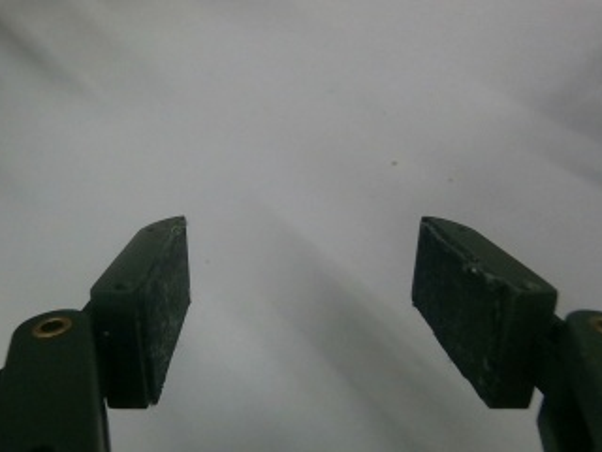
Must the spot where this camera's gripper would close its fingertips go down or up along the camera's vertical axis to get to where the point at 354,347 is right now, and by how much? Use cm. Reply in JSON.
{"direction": "down", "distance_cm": 3.3}

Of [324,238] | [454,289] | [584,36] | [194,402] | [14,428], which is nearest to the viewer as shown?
[14,428]

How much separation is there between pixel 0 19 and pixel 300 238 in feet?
0.807

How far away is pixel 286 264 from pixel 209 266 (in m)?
0.029

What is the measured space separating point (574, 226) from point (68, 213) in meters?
0.198

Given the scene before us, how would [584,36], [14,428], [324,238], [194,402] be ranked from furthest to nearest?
1. [584,36]
2. [324,238]
3. [194,402]
4. [14,428]

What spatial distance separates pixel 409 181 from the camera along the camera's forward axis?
0.164m

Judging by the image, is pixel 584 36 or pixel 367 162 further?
pixel 584 36

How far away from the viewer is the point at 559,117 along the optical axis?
0.567 ft

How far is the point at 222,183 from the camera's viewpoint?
17.1cm

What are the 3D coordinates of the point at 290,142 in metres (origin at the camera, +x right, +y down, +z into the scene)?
(-0.005, -0.036, 0.178)

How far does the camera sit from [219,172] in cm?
17.4

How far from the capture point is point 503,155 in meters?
0.167

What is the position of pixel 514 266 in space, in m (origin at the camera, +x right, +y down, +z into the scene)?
(0.039, 0.007, 0.078)

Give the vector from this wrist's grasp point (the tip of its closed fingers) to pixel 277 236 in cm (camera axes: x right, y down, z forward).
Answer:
(-0.9, -0.2, 4.4)

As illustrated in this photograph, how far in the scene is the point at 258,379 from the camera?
5.23 inches

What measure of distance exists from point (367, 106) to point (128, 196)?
112mm

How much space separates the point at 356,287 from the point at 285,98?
9.6 cm

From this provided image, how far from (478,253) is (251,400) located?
0.086 meters

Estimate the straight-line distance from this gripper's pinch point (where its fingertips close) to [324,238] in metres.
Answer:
0.043

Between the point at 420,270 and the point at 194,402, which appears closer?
the point at 420,270

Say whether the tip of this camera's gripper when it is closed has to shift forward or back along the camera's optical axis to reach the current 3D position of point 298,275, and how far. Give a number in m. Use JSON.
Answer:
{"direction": "forward", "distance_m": 0.036}

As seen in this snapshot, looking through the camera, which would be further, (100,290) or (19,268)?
(19,268)

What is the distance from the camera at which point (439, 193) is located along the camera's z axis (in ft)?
0.527

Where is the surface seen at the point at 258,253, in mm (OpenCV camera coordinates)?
(-16, 10, 154)

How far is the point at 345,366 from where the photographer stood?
0.133 meters

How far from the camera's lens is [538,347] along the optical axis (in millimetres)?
71
